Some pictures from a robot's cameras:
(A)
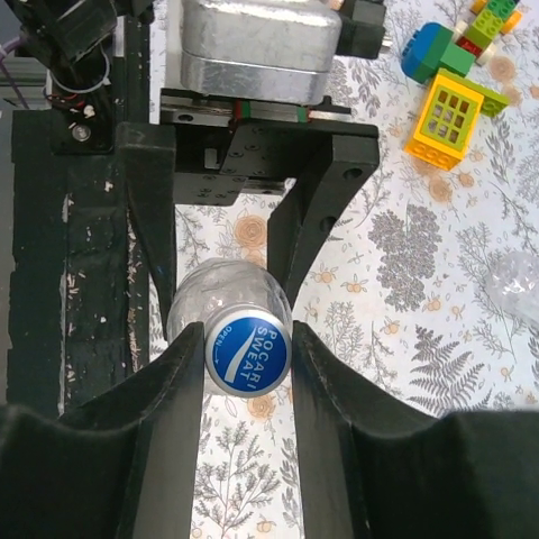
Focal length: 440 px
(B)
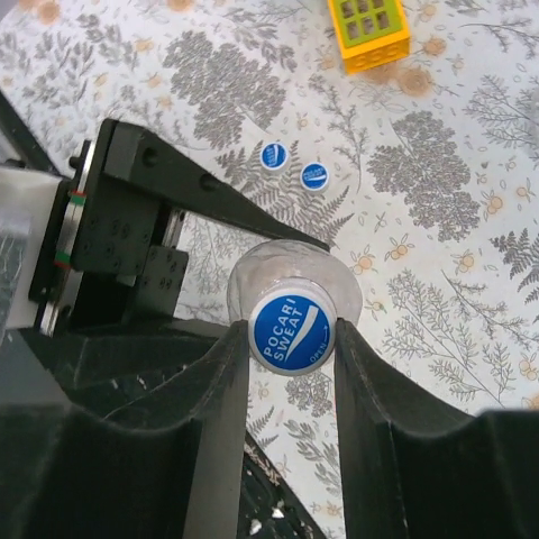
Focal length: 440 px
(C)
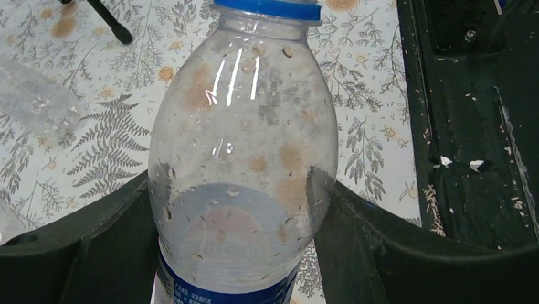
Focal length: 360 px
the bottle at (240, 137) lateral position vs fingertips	right by 0.001 m
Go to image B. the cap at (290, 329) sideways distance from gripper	left by 0.001 m
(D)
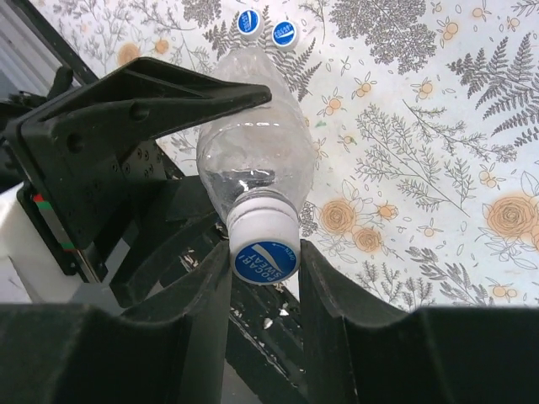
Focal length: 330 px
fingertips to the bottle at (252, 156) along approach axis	0.044 m
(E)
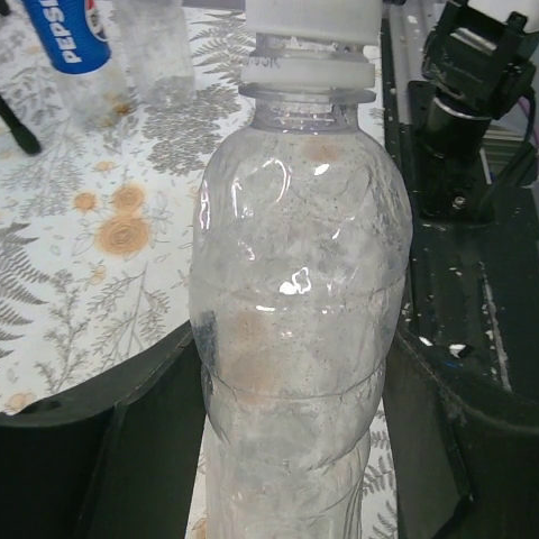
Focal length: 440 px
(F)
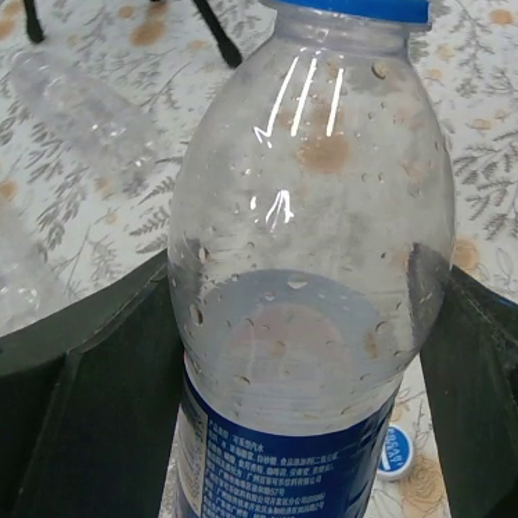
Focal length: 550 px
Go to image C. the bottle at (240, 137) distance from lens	0.092 m
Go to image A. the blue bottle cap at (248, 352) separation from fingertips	0.010 m
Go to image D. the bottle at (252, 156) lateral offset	left by 0.007 m
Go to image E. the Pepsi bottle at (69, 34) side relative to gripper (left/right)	left
